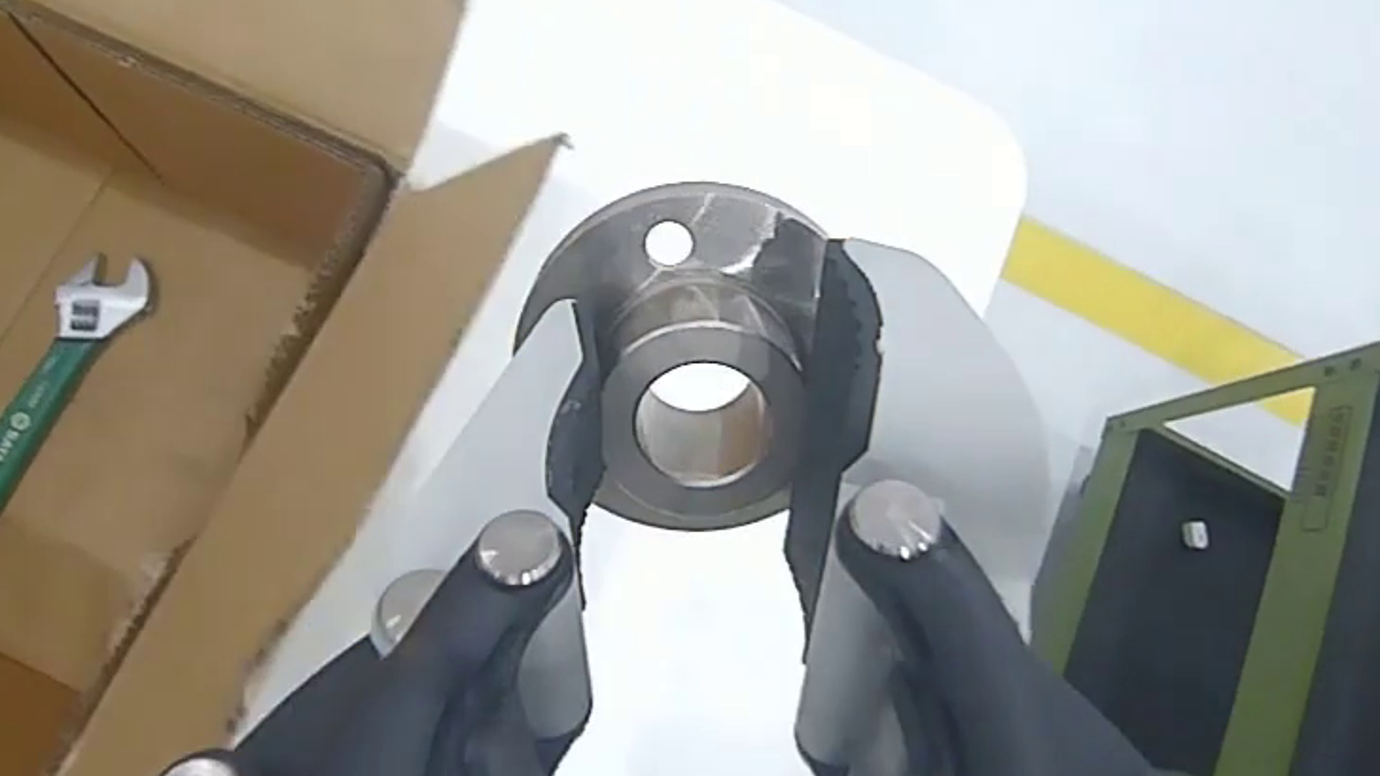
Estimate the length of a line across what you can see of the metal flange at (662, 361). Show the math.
Physical size ≈ 5.0 cm
Edges: (643, 523), (685, 184)
Size in pixels = √((685 - 643)² + (523 - 184)²) = 342 px
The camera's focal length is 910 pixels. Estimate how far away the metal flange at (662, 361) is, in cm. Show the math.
Distance = focal length × physical size / size in pixels = 910 × 5.0 / 342 = 13.3 cm
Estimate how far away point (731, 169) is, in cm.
51.3
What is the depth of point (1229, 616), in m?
0.961
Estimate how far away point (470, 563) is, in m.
0.088
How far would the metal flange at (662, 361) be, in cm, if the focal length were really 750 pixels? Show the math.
Distance = focal length × physical size / size in pixels = 750 × 5.0 / 342 = 11.0 cm
